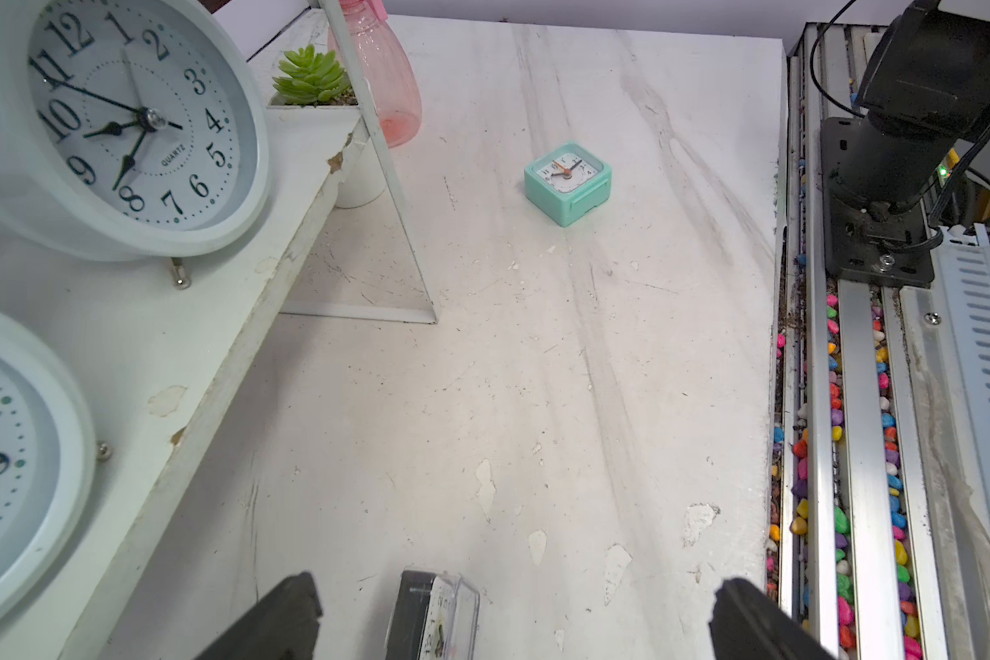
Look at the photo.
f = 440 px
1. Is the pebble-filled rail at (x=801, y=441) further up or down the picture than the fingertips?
Up.
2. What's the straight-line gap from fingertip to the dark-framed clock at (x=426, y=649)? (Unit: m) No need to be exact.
Roughly 0.13 m.
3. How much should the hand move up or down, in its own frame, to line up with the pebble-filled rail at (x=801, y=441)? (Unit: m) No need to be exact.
0.10 m down.
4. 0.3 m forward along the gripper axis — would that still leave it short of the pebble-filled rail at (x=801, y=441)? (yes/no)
No.
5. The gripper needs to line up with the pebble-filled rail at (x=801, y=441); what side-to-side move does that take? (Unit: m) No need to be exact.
0.19 m to the right.
